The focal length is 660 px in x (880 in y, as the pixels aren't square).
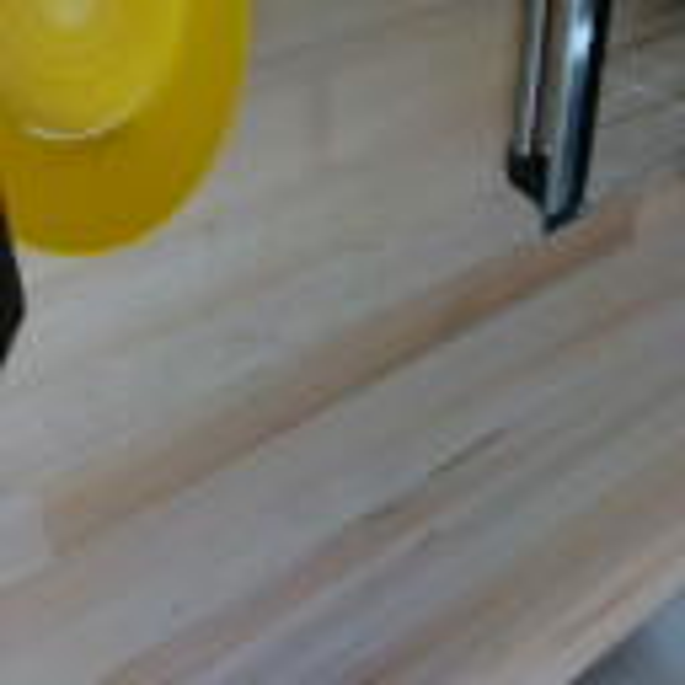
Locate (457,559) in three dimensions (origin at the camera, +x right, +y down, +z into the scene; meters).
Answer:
(0.088, 0.126, 0.510)

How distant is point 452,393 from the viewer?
44.4 cm

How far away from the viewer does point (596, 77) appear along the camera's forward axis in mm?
352

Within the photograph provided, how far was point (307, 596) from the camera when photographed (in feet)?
1.46

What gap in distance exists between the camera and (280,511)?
1.342ft

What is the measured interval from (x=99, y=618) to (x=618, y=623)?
527 millimetres

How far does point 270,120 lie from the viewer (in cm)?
32.2

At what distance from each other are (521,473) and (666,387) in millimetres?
157

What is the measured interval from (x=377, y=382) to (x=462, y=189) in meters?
0.10

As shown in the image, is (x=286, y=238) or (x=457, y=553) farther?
(x=457, y=553)

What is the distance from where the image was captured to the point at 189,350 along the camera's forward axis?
13.59 inches

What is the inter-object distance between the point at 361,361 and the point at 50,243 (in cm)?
19.0

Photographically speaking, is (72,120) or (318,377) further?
(318,377)

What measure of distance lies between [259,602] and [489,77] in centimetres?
27.7

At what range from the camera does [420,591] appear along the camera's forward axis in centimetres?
50.2

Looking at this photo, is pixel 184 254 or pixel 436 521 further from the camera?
pixel 436 521

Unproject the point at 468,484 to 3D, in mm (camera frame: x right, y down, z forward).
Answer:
(91, 79, 485)

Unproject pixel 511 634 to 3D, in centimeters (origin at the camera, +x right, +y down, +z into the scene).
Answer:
(14.7, 19.3, 58.4)

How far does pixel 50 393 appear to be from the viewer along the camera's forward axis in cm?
31.9

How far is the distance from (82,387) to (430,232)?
7.90 inches

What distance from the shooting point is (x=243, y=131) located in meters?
0.32
